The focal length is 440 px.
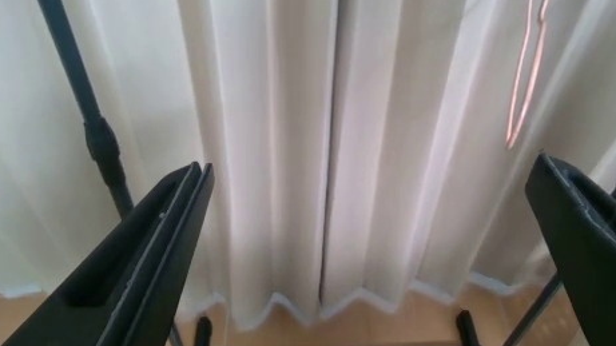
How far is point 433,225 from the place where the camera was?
1.13 m

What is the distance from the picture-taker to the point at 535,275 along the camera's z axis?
127.8 cm

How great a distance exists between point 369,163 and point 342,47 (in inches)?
11.85

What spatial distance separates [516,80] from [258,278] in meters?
0.80

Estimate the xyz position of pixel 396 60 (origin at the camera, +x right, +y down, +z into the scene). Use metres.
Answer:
(0.159, -0.201, 0.782)

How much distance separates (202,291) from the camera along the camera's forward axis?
48.71 inches

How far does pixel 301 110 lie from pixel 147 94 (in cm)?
26.8

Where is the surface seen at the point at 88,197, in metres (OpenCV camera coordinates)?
(-0.483, 0.054, 0.996)

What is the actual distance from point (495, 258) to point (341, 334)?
513 mm

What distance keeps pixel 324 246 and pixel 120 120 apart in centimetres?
53.0

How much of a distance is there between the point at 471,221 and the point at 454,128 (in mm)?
283

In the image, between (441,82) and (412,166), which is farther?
(412,166)

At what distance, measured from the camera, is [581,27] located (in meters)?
0.70

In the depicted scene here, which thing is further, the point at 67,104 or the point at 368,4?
the point at 67,104

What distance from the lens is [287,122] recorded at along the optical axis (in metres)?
0.84

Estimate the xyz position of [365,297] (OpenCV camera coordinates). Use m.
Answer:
(0.179, 0.384, 1.322)

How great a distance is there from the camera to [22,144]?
2.865ft

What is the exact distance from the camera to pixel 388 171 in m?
0.97

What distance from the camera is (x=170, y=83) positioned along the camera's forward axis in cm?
77.4

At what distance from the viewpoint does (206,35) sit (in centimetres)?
69.2
